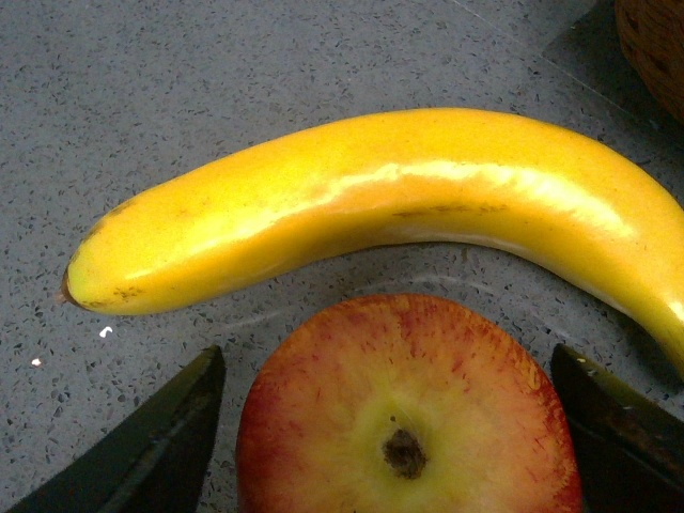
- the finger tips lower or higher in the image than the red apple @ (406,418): higher
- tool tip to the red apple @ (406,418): 1.3in
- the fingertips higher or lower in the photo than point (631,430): higher
